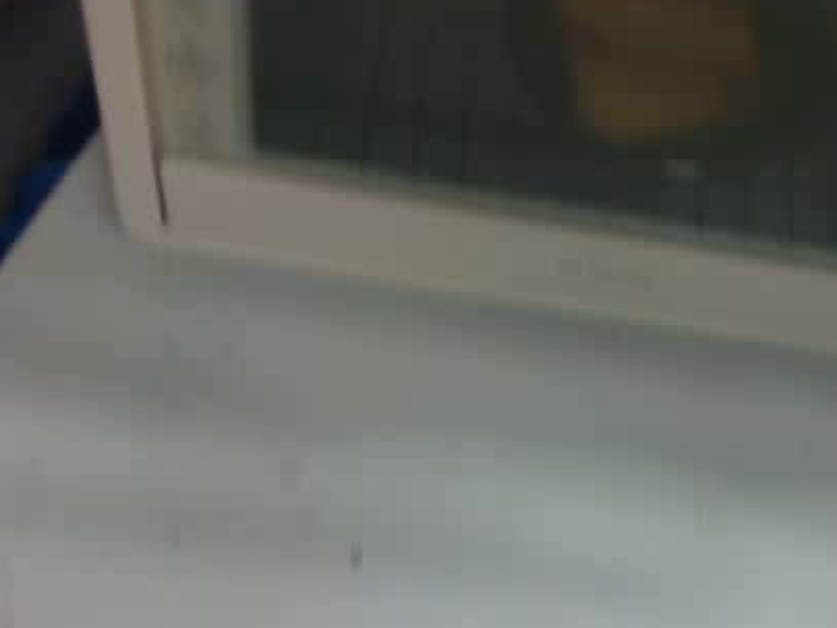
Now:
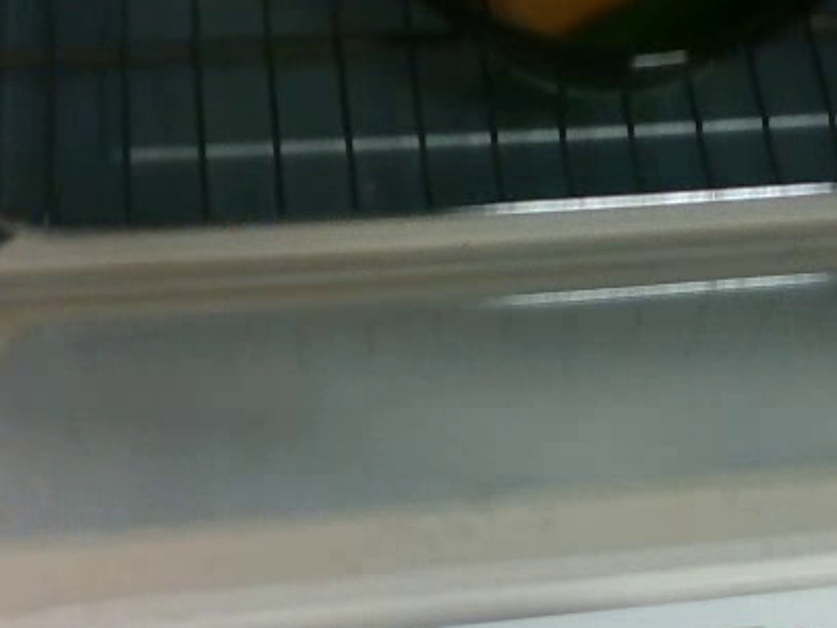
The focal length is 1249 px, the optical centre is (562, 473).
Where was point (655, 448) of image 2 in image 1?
[623, 438]
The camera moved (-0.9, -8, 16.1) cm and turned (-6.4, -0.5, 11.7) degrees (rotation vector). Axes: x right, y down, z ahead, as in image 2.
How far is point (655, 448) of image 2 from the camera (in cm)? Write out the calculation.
Same point in image 1: (623, 438)
Lens distortion: small
Corrected for the turn = (623, 438) rotated by (6.4, 0.5, -11.7) degrees = (612, 285)
Parallax in y = 285 − 448 = -163 px
Pixels from centre = 285 − 473 = -188 px
Depth = (focal length × move down − pixels from centre × move ahead) / parallax = (1249 × (-8) − (-188) × 16.1) / (-163) = (-9992 − (-3026.8)) / (-163) = -6965.2 / (-163) = 42.7 cm
